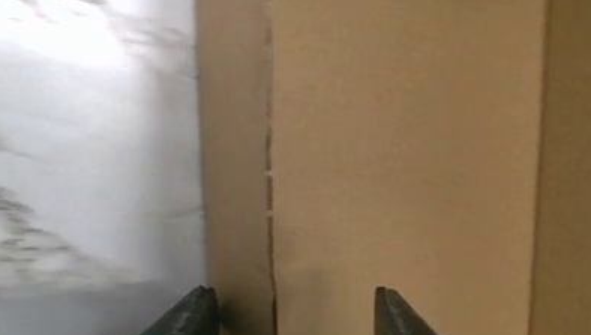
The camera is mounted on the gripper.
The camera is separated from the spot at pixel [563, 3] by 8 in.
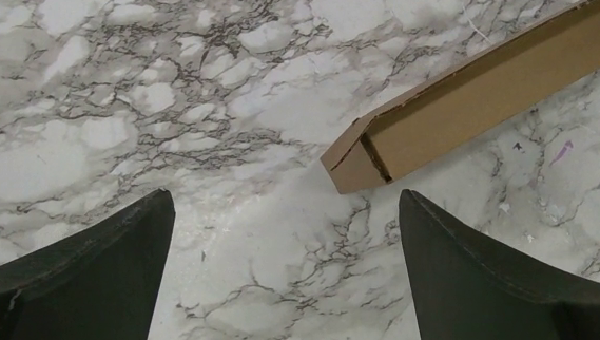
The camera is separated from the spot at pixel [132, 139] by 13 in.
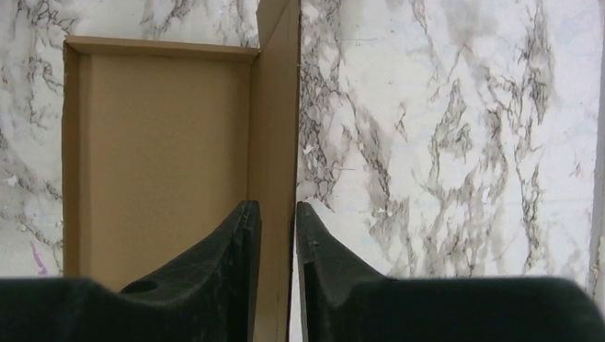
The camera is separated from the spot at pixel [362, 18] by 13 in.
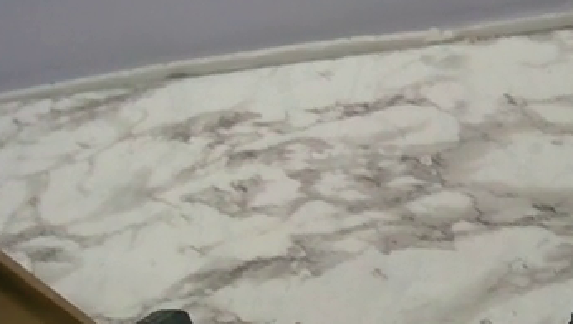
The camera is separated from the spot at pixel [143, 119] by 27 in.
